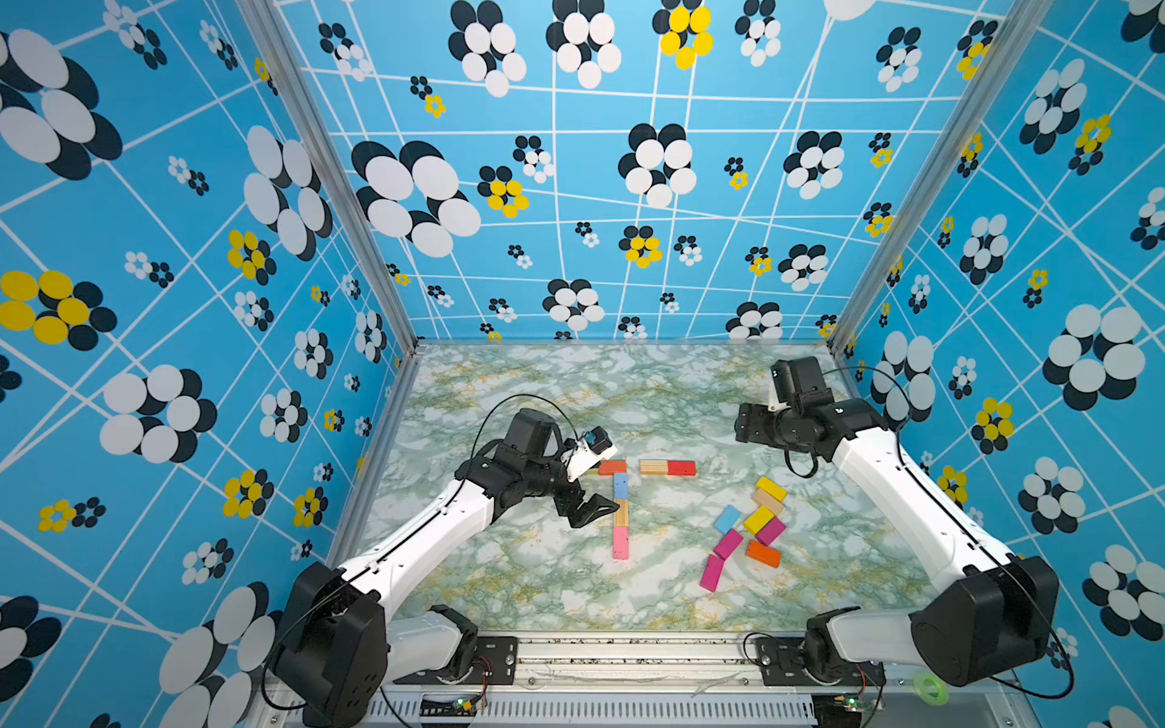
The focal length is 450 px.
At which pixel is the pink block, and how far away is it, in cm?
(620, 535), 88.5 cm
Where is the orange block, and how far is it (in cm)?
(754, 549), 87.9 cm
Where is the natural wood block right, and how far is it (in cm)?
(770, 503), 92.0 cm
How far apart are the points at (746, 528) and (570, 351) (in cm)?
61.7
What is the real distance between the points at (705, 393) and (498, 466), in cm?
65.4
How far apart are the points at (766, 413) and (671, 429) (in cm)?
33.5
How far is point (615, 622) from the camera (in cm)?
79.4
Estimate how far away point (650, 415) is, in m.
1.078
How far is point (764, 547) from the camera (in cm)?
87.7
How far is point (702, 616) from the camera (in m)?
0.801
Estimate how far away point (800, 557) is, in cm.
86.4
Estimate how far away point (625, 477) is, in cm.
96.7
